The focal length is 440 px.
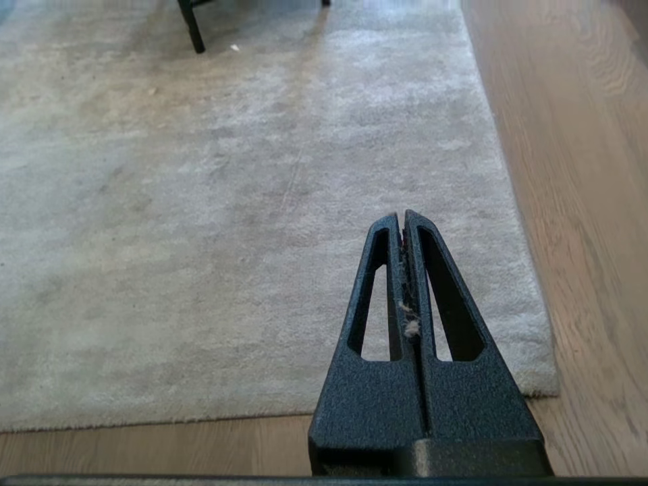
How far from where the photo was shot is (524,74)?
102.3 centimetres

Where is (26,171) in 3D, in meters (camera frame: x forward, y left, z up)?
(1.096, 0.697, 0.167)

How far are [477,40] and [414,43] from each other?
0.163 metres

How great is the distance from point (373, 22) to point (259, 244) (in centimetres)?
75.2

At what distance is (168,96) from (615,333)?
3.729ft

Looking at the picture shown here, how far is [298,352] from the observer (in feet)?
2.447

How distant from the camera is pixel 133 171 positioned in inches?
40.98

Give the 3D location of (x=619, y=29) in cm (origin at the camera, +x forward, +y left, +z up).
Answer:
(106.4, -76.0, 55.1)

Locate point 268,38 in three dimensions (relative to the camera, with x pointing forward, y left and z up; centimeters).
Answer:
(124.3, 15.1, 56.7)

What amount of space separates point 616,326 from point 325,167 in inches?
24.73

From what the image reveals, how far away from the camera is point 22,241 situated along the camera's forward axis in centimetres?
97.9

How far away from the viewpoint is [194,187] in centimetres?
98.7

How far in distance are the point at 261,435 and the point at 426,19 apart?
43.78 inches

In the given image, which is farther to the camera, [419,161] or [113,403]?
[419,161]

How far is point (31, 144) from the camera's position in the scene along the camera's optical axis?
1.149 meters

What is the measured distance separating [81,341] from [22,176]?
49.9 centimetres

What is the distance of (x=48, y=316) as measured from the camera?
34.18 inches

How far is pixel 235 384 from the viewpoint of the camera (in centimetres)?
73.6

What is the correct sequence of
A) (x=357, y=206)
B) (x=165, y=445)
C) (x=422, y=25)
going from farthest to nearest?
1. (x=422, y=25)
2. (x=357, y=206)
3. (x=165, y=445)

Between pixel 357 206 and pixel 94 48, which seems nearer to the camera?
pixel 357 206

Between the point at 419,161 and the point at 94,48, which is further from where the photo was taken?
the point at 94,48

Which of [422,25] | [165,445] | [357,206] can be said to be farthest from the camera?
[422,25]

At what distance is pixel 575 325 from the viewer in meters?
0.692
